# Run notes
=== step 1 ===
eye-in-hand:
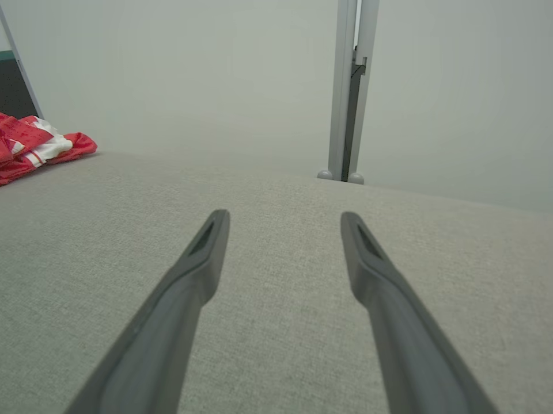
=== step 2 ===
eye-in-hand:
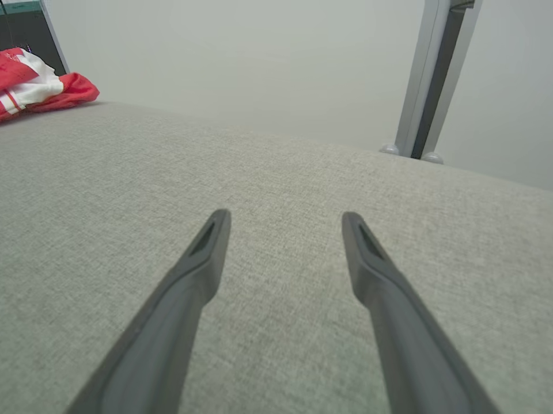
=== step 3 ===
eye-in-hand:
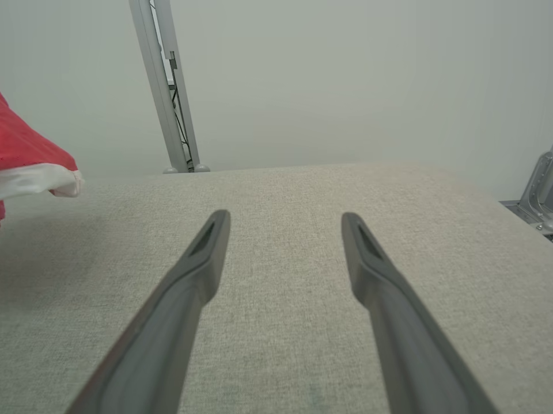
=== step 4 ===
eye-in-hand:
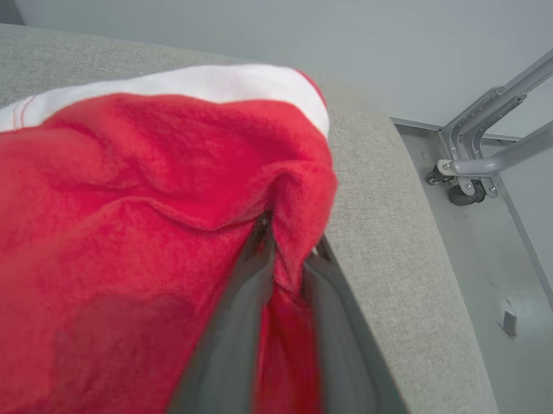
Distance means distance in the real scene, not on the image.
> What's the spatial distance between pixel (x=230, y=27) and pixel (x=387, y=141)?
~375 millimetres
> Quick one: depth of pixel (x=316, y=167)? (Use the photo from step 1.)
~715 millimetres
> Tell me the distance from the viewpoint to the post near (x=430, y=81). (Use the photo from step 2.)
~454 millimetres
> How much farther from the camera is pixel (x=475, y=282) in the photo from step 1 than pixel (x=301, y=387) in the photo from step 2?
130 millimetres
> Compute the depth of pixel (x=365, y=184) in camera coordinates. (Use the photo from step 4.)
~202 millimetres
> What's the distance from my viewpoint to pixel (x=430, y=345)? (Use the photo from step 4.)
~166 millimetres
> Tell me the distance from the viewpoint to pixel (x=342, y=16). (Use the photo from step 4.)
~468 millimetres
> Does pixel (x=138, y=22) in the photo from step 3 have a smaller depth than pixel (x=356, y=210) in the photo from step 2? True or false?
false
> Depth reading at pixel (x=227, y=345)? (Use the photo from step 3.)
~183 millimetres
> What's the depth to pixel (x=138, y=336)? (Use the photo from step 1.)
~64 millimetres
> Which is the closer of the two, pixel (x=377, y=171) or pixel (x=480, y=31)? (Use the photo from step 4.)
pixel (x=377, y=171)
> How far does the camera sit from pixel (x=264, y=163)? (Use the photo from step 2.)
~232 millimetres
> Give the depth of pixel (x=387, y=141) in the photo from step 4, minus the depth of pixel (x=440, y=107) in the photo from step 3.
-440 millimetres
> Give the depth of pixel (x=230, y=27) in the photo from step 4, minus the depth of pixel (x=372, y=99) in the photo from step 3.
-192 millimetres
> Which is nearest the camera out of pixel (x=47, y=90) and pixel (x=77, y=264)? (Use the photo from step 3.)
pixel (x=77, y=264)
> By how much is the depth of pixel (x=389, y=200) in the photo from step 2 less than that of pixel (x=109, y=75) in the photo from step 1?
605 millimetres
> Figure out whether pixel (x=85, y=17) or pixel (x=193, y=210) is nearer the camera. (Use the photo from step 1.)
pixel (x=193, y=210)
